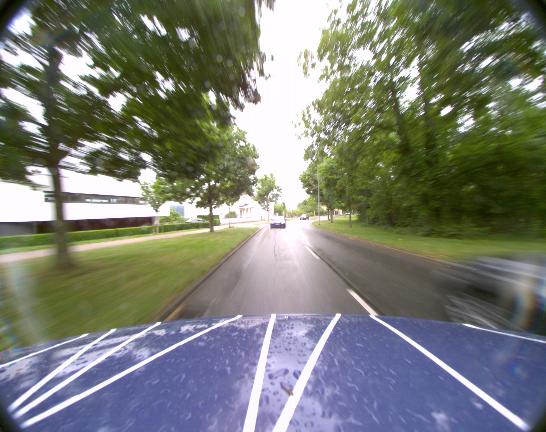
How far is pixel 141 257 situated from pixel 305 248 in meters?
6.79

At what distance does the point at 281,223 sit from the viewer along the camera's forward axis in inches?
963

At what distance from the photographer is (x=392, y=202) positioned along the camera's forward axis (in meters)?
17.8

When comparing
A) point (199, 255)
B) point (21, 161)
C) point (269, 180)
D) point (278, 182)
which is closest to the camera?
point (21, 161)

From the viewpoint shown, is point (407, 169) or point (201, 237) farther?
point (201, 237)

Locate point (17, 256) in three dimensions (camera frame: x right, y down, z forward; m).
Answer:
(-10.91, 1.64, 8.16)

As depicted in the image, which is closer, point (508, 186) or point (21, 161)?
point (21, 161)

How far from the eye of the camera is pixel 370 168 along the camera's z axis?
14734mm

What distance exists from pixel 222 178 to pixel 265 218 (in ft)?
116

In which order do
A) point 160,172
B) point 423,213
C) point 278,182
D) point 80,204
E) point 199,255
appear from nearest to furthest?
point 160,172 < point 199,255 < point 423,213 < point 80,204 < point 278,182

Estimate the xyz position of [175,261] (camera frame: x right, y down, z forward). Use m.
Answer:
(-3.13, 1.39, 6.12)

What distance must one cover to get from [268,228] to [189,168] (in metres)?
17.0

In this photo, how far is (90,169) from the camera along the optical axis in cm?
511

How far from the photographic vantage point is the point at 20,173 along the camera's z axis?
4.78 metres

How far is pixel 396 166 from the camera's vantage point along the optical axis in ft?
44.6

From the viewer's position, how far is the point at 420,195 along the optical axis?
31.4ft

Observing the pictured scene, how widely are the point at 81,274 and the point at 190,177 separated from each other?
368 cm

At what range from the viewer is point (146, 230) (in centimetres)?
2231

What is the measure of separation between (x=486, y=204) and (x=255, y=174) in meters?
13.7

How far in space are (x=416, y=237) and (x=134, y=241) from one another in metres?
17.7

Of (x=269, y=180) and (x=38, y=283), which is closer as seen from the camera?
(x=38, y=283)

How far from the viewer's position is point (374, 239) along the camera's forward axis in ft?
35.4

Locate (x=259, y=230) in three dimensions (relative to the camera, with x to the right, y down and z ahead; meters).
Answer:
(-1.40, 1.24, 18.91)
